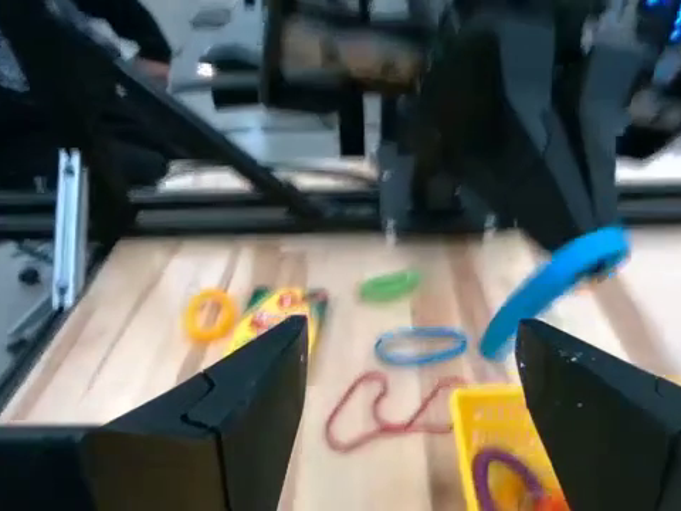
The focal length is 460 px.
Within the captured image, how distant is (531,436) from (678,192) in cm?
40.7

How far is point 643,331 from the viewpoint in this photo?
1.254 feet

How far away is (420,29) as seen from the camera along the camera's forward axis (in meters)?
0.161

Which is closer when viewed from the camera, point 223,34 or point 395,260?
point 395,260

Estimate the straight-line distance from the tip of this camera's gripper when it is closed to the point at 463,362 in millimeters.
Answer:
284

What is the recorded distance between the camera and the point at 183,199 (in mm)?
562

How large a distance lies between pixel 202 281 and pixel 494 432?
310 mm

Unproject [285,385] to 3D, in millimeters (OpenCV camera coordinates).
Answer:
(-10, 24, 87)

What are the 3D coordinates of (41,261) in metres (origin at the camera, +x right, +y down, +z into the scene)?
(-0.334, 0.007, 0.535)

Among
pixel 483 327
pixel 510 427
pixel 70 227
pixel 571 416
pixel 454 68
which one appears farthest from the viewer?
pixel 70 227

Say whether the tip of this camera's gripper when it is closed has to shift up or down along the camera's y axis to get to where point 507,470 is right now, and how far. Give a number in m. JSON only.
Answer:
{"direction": "down", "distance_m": 0.116}

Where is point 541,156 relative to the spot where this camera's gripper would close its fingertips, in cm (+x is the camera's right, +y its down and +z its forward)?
(4.1, -4.8, 2.2)

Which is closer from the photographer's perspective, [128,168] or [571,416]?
[571,416]

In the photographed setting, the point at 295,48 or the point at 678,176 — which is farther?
the point at 678,176

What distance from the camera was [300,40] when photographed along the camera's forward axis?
149 mm

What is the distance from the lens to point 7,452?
0.037 m

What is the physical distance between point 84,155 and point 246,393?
18.95 inches

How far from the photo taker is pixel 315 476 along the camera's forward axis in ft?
1.005

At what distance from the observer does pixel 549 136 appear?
0.133 m

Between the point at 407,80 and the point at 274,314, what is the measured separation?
28.7 cm

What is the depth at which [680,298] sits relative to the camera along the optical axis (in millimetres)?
409

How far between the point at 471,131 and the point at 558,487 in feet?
0.794

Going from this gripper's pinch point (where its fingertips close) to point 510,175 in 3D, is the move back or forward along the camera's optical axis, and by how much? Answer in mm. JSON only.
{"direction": "forward", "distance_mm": 35}

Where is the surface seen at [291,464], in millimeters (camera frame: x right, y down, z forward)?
(-33, 142, 314)

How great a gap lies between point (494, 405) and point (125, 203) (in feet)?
1.425

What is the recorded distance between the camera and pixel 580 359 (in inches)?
3.09

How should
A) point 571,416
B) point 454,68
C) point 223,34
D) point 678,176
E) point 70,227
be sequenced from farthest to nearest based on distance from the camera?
1. point 223,34
2. point 678,176
3. point 70,227
4. point 454,68
5. point 571,416
